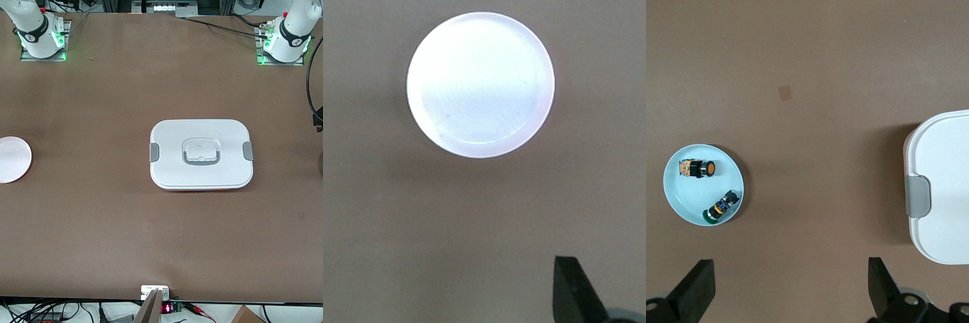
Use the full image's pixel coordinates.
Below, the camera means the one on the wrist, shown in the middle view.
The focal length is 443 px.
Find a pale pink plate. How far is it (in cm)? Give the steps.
Position in the image: (480, 84)
Endpoints: (406, 84), (554, 84)
Span in pixels = 554 - 406 = 148 px
Actual span ~ 18.6 cm
Distance from the camera = focal length * actual span / span in pixels = 443 * 18.6 / 148 = 55.7 cm
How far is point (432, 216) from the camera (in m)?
0.607
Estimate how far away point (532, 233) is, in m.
0.617
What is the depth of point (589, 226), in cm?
61.8
